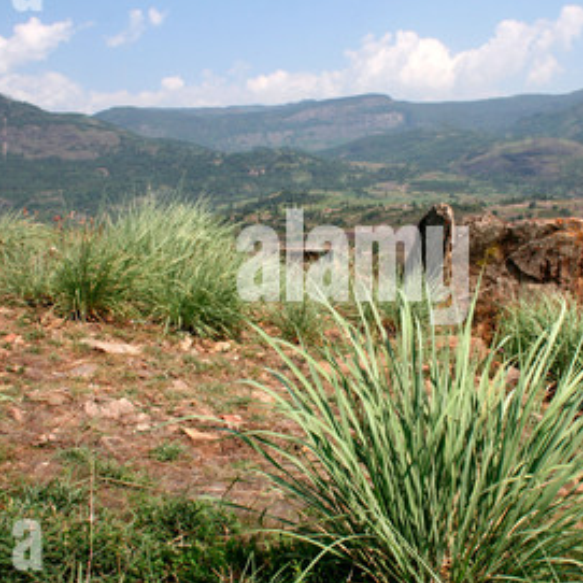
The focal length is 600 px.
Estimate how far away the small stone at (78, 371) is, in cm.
390.8
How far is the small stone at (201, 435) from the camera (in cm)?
325.5
